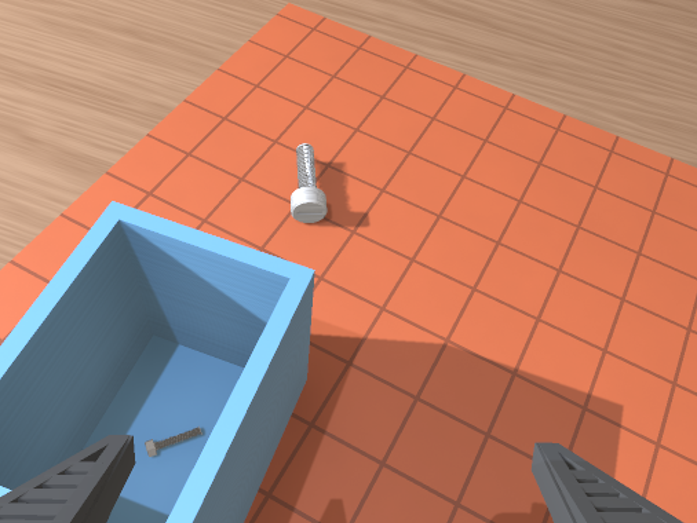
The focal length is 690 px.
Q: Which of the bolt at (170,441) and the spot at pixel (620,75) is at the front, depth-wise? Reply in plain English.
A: Comparing the bolt at (170,441) and the spot at pixel (620,75), the smaller distance from the camera belongs to the bolt at (170,441).
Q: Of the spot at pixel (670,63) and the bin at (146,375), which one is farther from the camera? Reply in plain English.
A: Of the two, the bin at (146,375) and the spot at pixel (670,63), the farther is the spot at pixel (670,63).
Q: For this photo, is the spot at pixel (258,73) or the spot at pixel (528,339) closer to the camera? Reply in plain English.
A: Comparing how far the spot at pixel (258,73) and the spot at pixel (528,339) are from the camera, the nearer is the spot at pixel (528,339).
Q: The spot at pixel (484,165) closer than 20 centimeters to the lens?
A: No.
